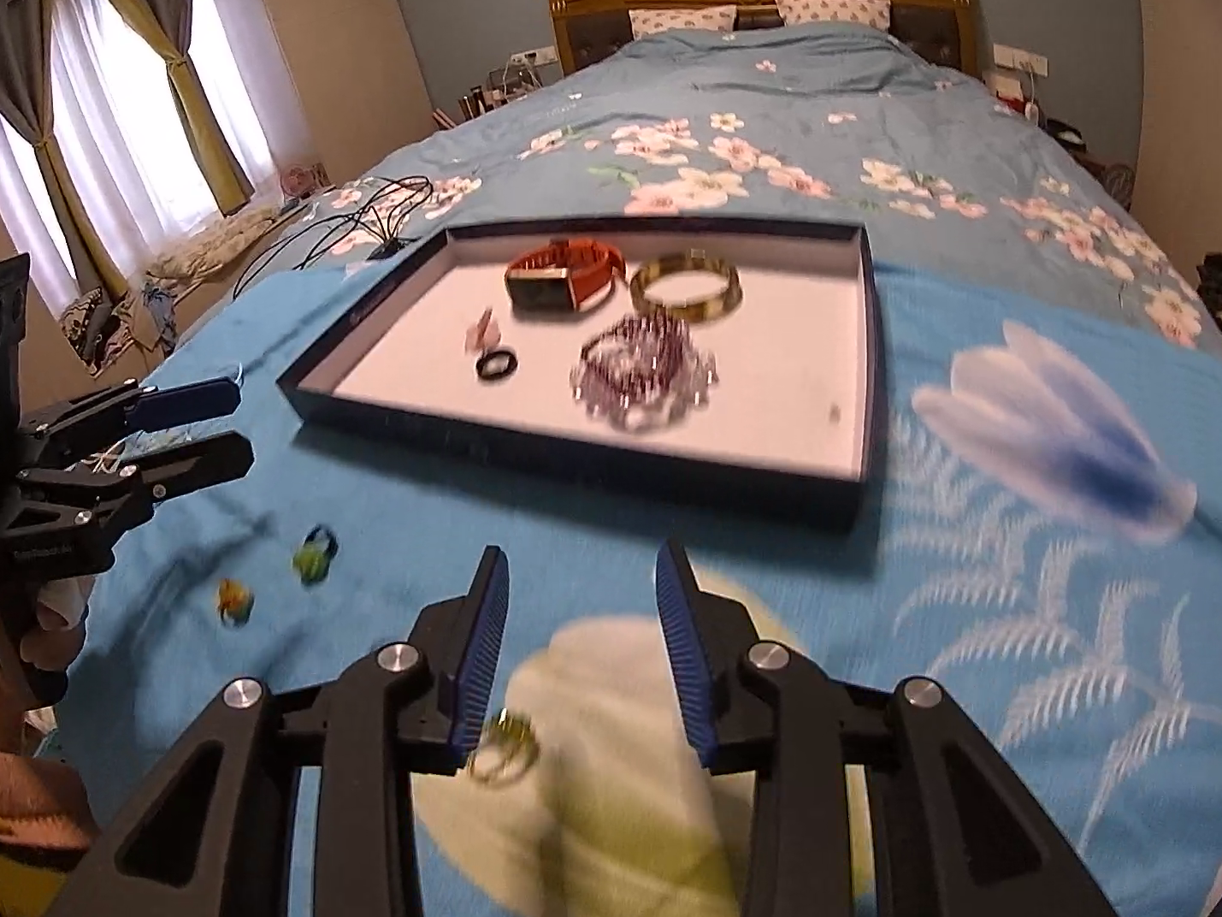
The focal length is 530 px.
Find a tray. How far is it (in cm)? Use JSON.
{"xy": [782, 443], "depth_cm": 19.9}
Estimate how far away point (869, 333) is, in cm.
20.0
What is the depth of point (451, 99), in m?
2.459
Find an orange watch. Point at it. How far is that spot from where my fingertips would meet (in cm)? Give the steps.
Where the fingertips would meet: at (584, 577), depth: about 12.9 cm
Orange watch: at (555, 277), depth: about 28.3 cm
Forward = object depth - fingertip depth = 28.3 - 12.9 = 15.4 cm
Right of the fingertips: about -1.5 cm
Down from the fingertips: about -12.2 cm
Total distance = sqrt(forward^2 + right^2 + down^2) = sqrt(15.4^2 + (-1.5)^2 + (-12.2)^2) = 19.7 cm
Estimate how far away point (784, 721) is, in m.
0.061
